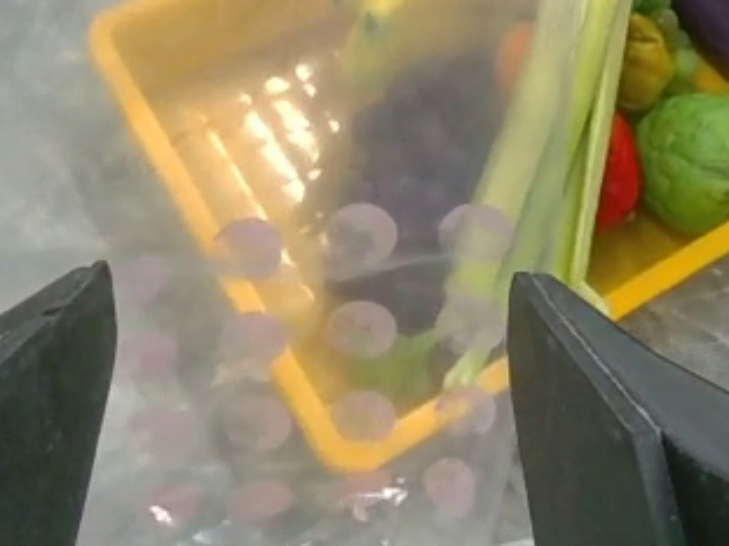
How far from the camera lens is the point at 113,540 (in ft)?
1.439

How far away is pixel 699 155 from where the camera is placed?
0.492 metres

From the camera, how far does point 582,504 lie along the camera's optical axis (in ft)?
0.348

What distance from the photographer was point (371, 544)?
455 millimetres

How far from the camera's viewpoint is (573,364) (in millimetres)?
108

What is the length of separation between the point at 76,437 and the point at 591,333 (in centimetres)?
6.6

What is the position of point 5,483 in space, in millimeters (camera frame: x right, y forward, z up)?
(-36, 105, -21)

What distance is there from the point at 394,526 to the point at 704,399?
371mm

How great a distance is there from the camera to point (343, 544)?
0.454 metres

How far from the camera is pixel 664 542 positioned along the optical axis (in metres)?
0.079

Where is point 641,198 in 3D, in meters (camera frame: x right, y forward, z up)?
(0.143, 0.528, 0.040)

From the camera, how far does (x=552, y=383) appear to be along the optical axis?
0.387 feet

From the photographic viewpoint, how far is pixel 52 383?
0.121 metres

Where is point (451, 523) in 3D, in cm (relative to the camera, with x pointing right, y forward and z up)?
(3.7, 45.4, -10.7)
